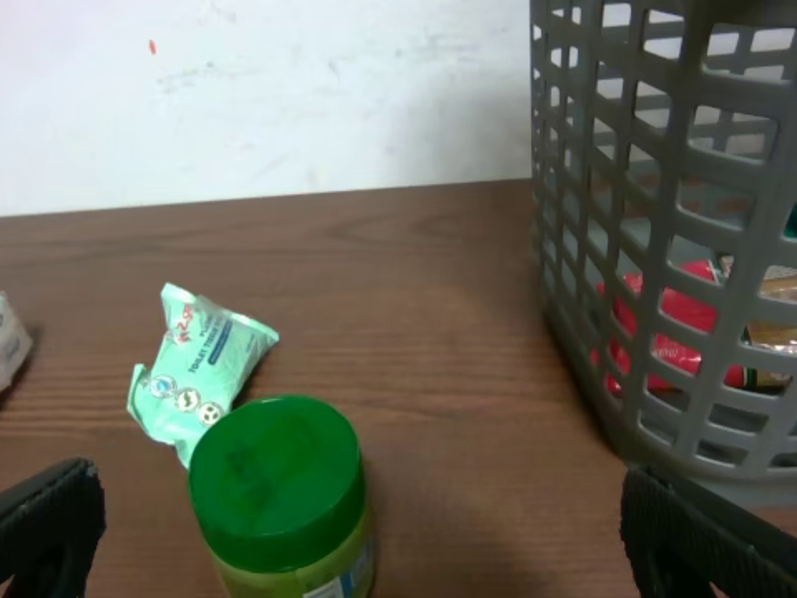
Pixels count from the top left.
Q: Would an on-camera flash light the green-lidded jar less strongly than the mint-green sachet at x=216, y=343?
A: No.
Q: If you read the image row by row starting at the top edge, which of the mint-green sachet at x=216, y=343 or the green-lidded jar comes up first?
A: The mint-green sachet.
Q: If a sonar at the camera pinged, whose echo would come back last, the green-lidded jar or the mint-green sachet at x=216, y=343?
A: The mint-green sachet.
